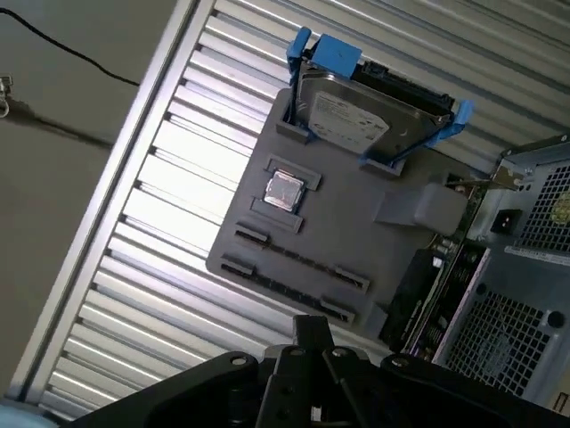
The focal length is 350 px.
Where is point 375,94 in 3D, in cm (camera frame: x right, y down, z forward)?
(5.6, -7.6, 21.8)

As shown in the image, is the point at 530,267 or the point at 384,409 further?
the point at 530,267

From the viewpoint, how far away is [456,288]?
335 millimetres

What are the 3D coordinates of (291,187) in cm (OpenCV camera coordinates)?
(0.6, -3.0, 35.1)

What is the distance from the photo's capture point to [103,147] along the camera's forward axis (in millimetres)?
1119

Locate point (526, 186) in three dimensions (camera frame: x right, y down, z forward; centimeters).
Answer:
(22.6, -2.9, 32.7)

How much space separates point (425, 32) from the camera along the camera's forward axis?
367 millimetres

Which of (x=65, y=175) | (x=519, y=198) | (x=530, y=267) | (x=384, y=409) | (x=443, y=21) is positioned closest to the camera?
(x=384, y=409)

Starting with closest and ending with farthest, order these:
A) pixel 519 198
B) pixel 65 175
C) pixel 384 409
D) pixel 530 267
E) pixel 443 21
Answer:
pixel 384 409 → pixel 530 267 → pixel 519 198 → pixel 443 21 → pixel 65 175

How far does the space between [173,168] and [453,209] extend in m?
0.272

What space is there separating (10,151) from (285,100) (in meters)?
1.185

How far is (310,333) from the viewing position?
0.139m

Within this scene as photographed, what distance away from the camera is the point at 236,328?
372 millimetres

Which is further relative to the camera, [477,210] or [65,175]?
[65,175]

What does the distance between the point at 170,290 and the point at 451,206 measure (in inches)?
11.18

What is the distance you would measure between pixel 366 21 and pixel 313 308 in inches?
11.99

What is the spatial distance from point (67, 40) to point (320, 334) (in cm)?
134.6

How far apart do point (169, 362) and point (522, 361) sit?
12.61 inches

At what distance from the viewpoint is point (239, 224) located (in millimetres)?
359

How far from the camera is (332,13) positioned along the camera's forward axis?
367 millimetres

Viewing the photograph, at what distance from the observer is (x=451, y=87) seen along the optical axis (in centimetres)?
36.8

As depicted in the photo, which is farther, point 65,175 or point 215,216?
point 65,175

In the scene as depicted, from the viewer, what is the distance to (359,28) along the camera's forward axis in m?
0.367
